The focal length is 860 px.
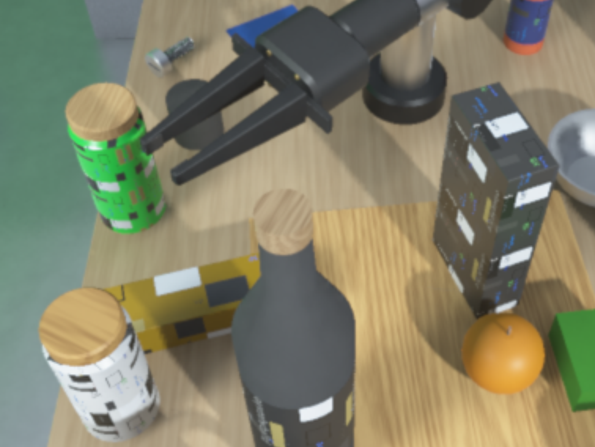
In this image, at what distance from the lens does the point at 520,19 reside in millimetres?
900

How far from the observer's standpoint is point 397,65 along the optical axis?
2.740ft

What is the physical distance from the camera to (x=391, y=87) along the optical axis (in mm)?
863

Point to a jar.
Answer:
(115, 158)

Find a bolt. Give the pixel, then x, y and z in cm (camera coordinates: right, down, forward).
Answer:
(170,55), at (-13.5, -18.0, 92.7)

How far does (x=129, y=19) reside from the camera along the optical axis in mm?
2333

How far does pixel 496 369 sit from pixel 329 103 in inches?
9.85

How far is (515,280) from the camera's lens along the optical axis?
0.704 meters

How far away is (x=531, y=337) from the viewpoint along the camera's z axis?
0.660 metres

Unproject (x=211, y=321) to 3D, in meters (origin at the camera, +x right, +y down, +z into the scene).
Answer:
(-0.070, 0.081, 0.719)

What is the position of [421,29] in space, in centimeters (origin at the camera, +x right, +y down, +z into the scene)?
(11.7, -18.4, 79.7)

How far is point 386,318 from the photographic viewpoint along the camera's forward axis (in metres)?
0.741

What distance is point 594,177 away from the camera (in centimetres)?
81.9
